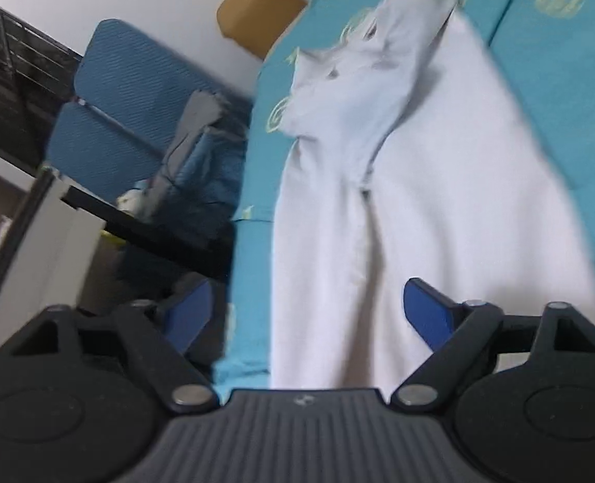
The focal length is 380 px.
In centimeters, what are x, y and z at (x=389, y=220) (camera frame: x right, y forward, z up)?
(6.9, 28.3, 1.5)

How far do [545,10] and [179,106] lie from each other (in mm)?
1255

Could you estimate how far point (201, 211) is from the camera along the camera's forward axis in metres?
1.146

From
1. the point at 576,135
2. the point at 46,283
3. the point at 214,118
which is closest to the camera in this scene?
the point at 576,135

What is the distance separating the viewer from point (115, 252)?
1416 mm

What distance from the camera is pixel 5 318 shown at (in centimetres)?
55.9

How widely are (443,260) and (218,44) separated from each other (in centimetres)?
119.6

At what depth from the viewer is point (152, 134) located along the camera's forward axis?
1.363 m

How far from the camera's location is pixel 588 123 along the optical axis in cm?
19.7

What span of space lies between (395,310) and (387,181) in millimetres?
114

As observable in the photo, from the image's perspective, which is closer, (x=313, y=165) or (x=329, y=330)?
(x=329, y=330)

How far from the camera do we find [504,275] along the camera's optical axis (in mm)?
193

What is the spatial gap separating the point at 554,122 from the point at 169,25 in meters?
1.244

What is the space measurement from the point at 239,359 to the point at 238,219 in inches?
10.34

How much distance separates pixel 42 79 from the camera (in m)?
1.299

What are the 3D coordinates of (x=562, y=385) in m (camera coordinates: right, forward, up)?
(0.046, 0.053, -0.028)

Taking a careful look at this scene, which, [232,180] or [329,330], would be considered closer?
[329,330]

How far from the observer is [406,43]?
1.135 ft

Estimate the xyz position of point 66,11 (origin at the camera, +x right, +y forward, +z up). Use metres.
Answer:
(-0.843, 1.010, 0.789)

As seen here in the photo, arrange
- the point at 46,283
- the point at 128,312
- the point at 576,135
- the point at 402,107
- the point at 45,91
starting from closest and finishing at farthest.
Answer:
the point at 128,312 → the point at 576,135 → the point at 402,107 → the point at 46,283 → the point at 45,91

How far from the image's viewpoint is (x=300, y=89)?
0.541 meters

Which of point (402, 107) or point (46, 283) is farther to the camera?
point (46, 283)

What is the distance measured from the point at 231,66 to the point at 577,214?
4.167 feet
